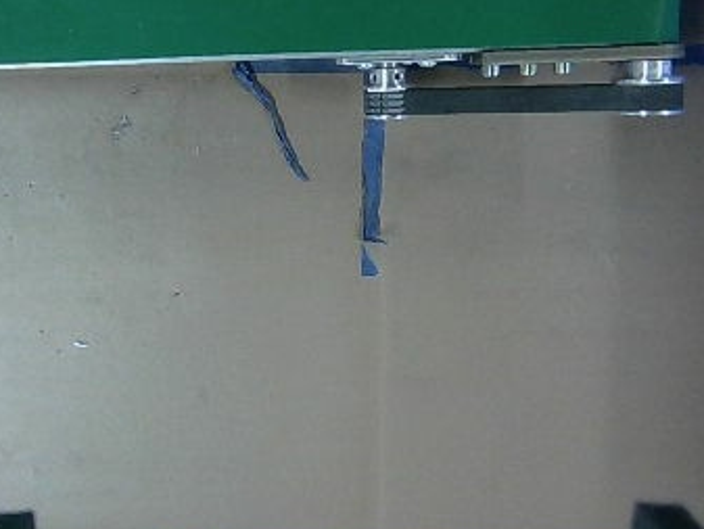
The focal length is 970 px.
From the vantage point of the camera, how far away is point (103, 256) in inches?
17.87

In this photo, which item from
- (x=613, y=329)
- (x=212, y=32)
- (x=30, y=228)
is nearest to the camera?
(x=212, y=32)

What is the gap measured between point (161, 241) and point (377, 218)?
0.102m

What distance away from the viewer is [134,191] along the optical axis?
44.9cm

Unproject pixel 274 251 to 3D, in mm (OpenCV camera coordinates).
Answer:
(-37, -6, 460)

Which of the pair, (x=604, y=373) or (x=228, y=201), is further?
(x=604, y=373)

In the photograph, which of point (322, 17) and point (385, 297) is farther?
point (385, 297)

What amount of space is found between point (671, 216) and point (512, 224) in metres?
0.074

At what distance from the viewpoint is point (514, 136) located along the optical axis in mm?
458

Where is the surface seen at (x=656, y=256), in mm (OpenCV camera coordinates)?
(143, -5, 475)

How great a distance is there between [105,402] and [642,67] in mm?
285

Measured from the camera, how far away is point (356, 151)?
1.487 ft

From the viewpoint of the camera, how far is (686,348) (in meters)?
0.486

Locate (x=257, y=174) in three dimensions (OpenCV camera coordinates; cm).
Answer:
(-4.4, -4.2, 45.2)

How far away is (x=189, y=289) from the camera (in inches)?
18.15

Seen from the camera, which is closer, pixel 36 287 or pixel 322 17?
pixel 322 17

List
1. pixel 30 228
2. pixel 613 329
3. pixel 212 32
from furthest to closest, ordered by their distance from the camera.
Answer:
pixel 613 329 > pixel 30 228 > pixel 212 32

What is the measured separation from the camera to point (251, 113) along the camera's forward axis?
1.462ft

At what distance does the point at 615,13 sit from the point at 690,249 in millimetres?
144

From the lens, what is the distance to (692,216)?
473 mm

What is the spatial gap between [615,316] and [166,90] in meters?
0.238

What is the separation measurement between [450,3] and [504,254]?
0.460 feet

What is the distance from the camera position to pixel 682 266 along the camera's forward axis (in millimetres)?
477
